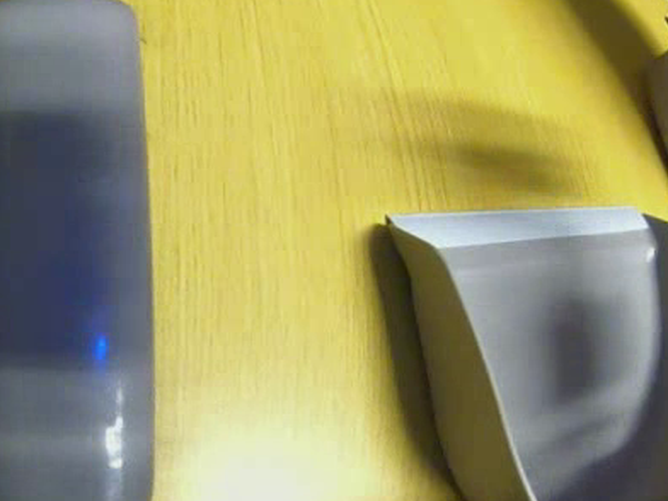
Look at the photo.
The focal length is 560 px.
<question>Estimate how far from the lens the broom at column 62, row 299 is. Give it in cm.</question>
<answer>7.6 cm.</answer>
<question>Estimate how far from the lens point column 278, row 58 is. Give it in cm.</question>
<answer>20.1 cm.</answer>
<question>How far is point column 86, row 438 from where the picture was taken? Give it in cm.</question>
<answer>7.3 cm.</answer>
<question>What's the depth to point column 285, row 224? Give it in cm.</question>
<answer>17.9 cm.</answer>
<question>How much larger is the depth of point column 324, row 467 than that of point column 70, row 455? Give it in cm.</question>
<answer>9.4 cm.</answer>
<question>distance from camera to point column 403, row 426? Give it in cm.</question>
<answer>18.3 cm.</answer>
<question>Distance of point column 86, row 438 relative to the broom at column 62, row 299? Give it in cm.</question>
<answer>2.6 cm.</answer>
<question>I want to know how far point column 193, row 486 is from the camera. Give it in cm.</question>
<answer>14.2 cm.</answer>
